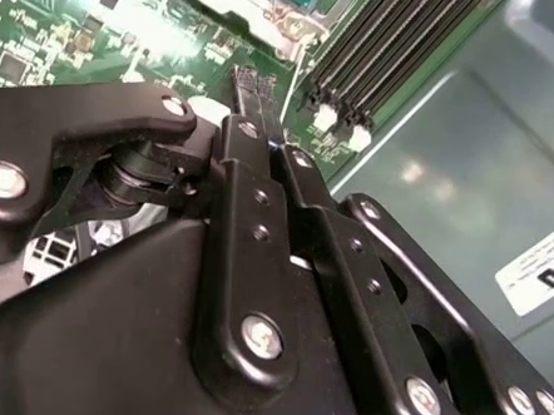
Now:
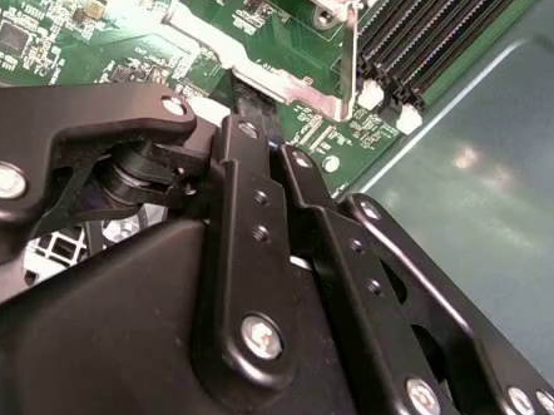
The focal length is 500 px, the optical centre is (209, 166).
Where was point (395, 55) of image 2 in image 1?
[347, 83]
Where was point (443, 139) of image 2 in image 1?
[391, 156]
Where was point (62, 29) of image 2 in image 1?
[55, 59]
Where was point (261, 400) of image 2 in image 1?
on the gripper
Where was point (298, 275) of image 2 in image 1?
on the gripper
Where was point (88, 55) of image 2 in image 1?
[78, 82]
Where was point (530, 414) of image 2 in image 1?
on the gripper
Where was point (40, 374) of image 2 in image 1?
on the gripper
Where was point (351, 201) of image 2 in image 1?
on the gripper
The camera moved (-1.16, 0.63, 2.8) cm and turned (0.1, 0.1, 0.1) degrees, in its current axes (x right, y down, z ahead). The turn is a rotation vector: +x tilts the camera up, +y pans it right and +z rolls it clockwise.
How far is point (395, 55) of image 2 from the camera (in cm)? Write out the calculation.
Same point in image 1: (347, 83)
Lens distortion: small
Corrected for the turn = (347, 83) rotated by (-0.1, -0.1, -0.1) degrees = (346, 84)
Disparity in x = 346 − 395 = -49 px
Pixels from centre = 346 − 209 = 137 px
Depth = (focal length × move right − pixels from centre × move ahead) / disparity = (500 × (-1.16) − 137 × 2.8) / (-49) = (-580 − 383.6) / (-49) = -963.6 / (-49) = 19.7 cm
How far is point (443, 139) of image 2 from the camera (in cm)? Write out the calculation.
Same point in image 1: (391, 156)
Lens distortion: small
Corrected for the turn = (391, 156) rotated by (-0.1, -0.1, -0.1) degrees = (390, 157)
Disparity in x = 390 − 443 = -53 px
Pixels from centre = 390 − 209 = 181 px
Depth = (focal length × move right − pixels from centre × move ahead) / disparity = (500 × (-1.16) − 181 × 2.8) / (-53) = (-580 − 506.8) / (-53) = -1086.8 / (-53) = 20.5 cm
